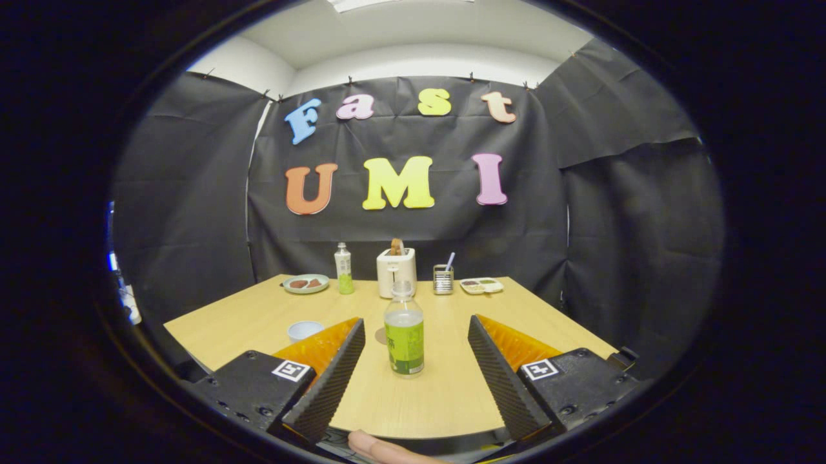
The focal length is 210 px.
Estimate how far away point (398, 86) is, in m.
0.931
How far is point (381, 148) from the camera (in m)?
0.959
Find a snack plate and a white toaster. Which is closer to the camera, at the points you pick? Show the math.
Snack plate: at (308, 278), depth ≈ 83.7 cm
White toaster: at (394, 266), depth ≈ 67.3 cm
Comparison: 67.3 < 83.7
Closer: white toaster
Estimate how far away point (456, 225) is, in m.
0.969
